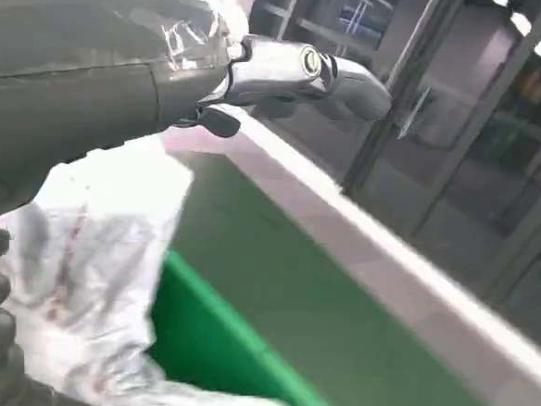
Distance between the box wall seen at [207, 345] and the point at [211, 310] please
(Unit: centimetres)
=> 3.0 centimetres
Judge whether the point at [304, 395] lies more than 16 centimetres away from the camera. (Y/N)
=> Y
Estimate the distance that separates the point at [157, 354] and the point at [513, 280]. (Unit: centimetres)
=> 225.6 centimetres
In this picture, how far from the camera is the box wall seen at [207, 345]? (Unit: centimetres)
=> 32.1 centimetres
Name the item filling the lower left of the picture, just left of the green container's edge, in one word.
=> Bag
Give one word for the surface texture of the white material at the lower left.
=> Wrinkled
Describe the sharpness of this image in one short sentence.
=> The image is somewhat blurry, especially in the background.
